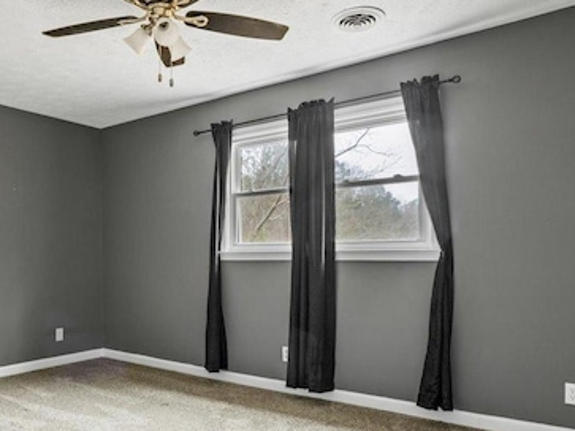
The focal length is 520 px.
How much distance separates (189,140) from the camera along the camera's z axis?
500 cm

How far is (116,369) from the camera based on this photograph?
480cm

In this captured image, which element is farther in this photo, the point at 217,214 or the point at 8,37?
the point at 217,214

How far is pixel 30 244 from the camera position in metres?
4.85

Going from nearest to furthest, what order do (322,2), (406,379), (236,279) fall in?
1. (322,2)
2. (406,379)
3. (236,279)

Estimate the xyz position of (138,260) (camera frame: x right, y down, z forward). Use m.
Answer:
(-1.55, 0.47, 5.26)

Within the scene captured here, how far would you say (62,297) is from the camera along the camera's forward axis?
510cm

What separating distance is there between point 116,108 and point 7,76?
1.14 metres

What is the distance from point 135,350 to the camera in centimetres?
521

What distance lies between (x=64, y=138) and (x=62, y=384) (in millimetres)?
2523

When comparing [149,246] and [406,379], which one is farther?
[149,246]

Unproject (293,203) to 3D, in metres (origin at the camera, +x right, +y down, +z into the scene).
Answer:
(0.04, -0.09, 4.16)

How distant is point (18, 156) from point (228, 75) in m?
2.26

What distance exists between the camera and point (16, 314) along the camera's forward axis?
15.3ft

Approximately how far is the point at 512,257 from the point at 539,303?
12.2 inches

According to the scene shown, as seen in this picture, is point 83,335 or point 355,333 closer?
point 355,333

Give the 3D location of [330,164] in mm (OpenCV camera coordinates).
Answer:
(307, -380, 4052)

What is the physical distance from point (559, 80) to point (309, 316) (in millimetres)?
2199

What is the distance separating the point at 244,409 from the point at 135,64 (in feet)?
8.71

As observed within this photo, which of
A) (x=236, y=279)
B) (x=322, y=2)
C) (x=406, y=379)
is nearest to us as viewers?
(x=322, y=2)

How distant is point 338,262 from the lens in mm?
3996

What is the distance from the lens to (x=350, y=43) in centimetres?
371

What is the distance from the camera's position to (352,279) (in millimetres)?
3926
